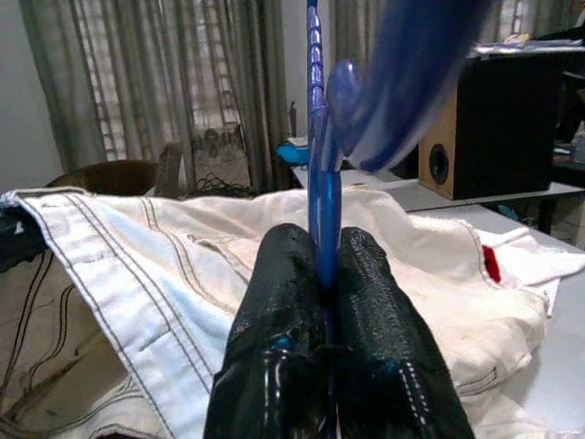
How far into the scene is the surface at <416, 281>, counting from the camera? ~429 millimeters.
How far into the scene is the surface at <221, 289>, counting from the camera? ~250 millimeters.
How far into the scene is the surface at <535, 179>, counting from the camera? ~881 millimeters.
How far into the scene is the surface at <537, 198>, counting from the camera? ~871 millimeters.
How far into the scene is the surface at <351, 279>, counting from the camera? ~72 millimeters.
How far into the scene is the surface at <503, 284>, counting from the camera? ~444 millimeters.
